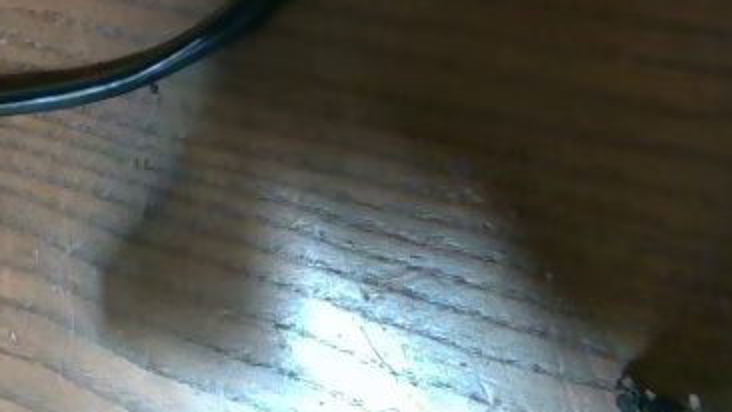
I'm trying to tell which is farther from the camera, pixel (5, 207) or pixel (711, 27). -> Pixel (5, 207), it's more distant.
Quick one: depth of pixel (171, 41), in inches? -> It's 3.7 inches away.
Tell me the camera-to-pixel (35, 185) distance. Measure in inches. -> Around 4.2 inches.
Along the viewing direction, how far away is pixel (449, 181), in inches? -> The camera is 3.7 inches from pixel (449, 181).
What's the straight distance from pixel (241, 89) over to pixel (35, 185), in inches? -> Straight line: 1.7 inches.
